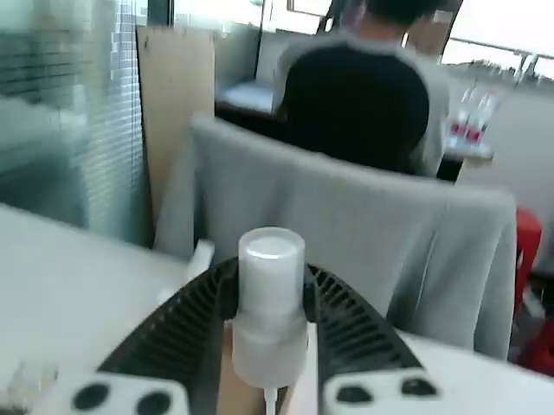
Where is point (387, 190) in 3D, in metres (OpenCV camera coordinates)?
(0.127, -0.021, 0.477)

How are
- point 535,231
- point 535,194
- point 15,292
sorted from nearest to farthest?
point 15,292 < point 535,231 < point 535,194

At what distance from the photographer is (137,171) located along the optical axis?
1181 millimetres

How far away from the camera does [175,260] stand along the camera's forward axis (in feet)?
1.948

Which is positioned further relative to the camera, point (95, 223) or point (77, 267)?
point (95, 223)

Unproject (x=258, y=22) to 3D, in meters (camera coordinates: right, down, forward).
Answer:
(-0.120, -0.879, 1.858)

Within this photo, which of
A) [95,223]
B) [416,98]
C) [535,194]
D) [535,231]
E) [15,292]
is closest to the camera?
[15,292]

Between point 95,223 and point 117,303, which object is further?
point 95,223

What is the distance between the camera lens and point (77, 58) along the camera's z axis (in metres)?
0.897

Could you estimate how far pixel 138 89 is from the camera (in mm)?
1103

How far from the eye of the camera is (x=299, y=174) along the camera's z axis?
49.4 centimetres

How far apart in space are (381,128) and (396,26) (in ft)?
0.688

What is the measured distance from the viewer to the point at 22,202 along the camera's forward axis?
856 mm

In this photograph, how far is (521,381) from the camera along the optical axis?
0.492 m

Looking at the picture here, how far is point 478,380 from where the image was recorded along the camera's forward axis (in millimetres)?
482

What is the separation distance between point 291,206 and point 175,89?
868mm

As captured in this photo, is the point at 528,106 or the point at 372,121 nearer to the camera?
the point at 372,121

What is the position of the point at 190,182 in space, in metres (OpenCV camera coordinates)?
(-0.138, -0.037, 0.579)

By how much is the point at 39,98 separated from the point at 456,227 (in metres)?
0.850

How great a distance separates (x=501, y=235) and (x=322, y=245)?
0.221 m

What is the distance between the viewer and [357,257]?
51.4 cm

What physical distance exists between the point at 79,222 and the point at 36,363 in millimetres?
691

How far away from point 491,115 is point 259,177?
67.95 inches
